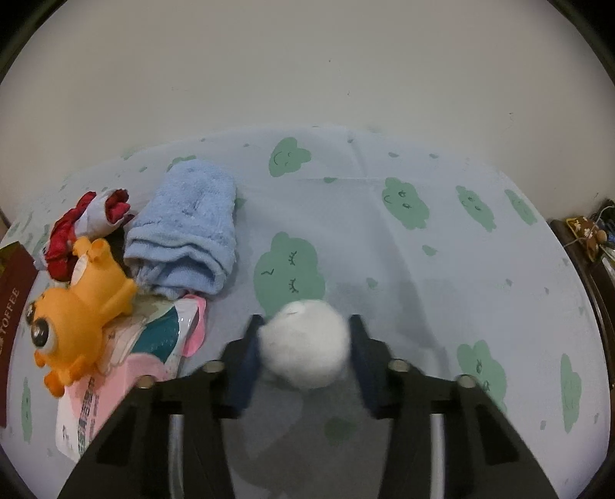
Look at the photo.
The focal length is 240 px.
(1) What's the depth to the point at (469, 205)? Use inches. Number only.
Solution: 7.9
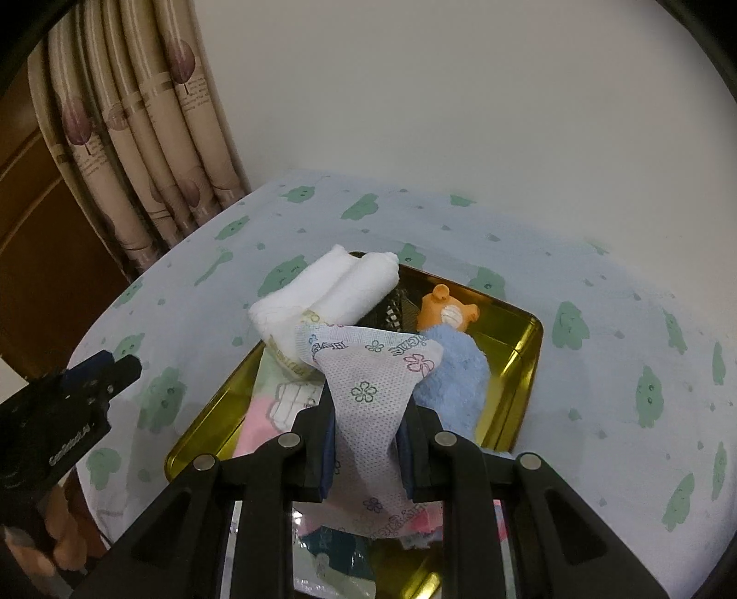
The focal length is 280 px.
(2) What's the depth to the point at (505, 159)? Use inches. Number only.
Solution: 11.5
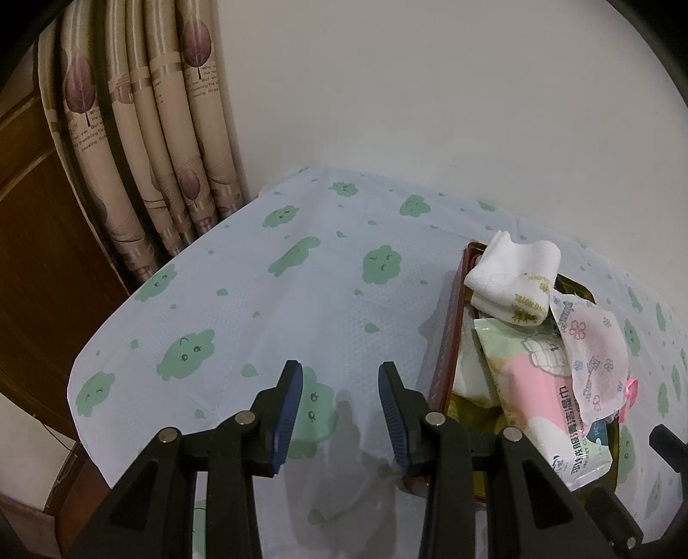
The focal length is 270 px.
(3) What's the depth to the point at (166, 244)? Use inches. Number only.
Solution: 21.4
